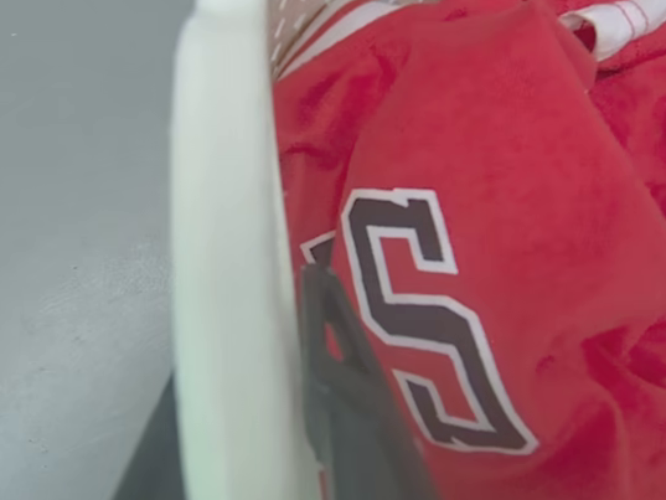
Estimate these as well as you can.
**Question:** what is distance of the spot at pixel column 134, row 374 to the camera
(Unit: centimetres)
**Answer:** Roughly 39.3cm from the viewpoint.

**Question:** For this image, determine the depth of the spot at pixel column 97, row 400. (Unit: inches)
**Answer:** That's 15.3in.

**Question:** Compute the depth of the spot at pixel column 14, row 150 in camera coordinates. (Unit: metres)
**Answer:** I'd say 0.391m.

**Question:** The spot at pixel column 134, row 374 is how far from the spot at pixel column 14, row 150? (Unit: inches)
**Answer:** Estimated: 6.7in.

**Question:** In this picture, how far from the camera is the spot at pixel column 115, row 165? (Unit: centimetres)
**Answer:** I'd say 40.4cm.

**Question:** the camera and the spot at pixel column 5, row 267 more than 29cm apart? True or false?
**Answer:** true

